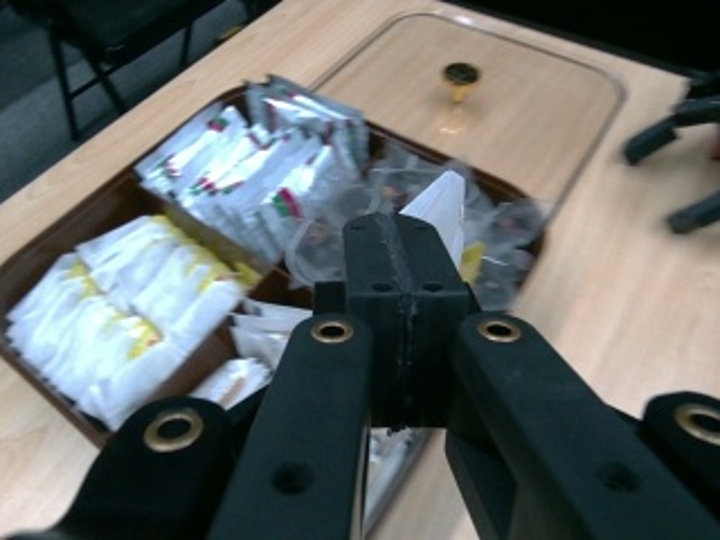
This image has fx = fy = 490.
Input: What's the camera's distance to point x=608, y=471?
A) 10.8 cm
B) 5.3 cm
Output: B
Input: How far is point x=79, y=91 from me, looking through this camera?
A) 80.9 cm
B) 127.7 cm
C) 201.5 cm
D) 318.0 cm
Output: B
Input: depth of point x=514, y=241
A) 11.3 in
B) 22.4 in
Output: A
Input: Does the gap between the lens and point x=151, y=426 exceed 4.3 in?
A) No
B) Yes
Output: A
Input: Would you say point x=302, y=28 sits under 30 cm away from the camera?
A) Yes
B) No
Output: B
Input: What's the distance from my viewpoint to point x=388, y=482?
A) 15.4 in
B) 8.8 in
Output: B
